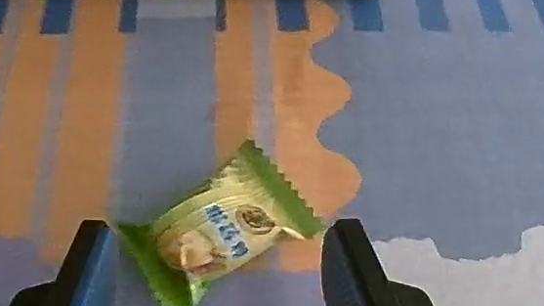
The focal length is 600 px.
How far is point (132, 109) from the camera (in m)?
0.17
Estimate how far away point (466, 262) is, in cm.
14.2
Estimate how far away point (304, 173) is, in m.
0.16
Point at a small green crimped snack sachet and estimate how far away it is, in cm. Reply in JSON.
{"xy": [246, 209], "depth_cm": 13.8}
